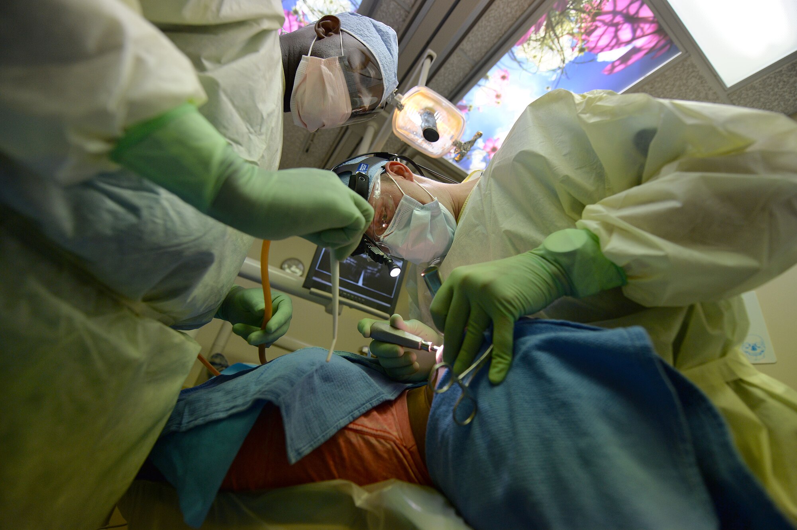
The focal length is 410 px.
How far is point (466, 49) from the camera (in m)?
1.20
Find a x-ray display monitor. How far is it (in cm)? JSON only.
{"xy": [358, 280], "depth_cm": 135.0}
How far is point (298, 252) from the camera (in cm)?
187.0
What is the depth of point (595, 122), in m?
0.54
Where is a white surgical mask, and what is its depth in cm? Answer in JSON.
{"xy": [320, 92], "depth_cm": 74.2}
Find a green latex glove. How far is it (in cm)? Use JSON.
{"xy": [242, 183], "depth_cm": 38.1}
